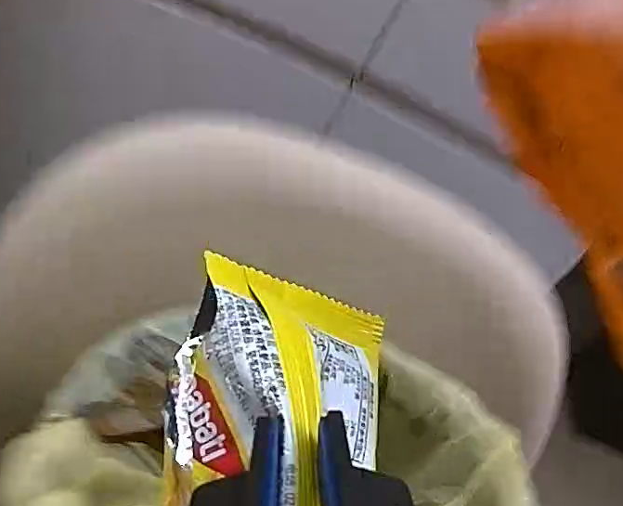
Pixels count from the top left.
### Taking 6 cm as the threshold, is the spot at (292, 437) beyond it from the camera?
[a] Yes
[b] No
[a]

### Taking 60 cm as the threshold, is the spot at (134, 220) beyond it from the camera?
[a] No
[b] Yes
[a]

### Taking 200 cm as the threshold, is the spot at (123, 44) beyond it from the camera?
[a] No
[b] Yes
[a]

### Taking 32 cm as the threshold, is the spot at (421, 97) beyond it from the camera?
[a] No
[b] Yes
[b]

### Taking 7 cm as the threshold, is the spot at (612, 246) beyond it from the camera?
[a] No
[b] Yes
[b]

